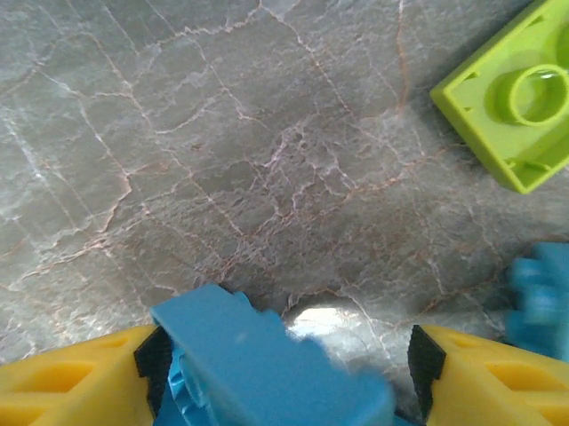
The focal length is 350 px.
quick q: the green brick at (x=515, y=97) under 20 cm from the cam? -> yes
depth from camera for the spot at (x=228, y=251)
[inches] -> roughly 4.0 in
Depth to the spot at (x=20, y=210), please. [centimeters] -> roughly 10.1 cm
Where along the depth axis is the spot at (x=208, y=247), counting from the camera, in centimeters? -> roughly 10.1 cm
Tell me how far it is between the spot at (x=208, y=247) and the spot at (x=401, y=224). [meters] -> roughly 0.055 m
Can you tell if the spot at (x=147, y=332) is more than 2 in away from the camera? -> yes
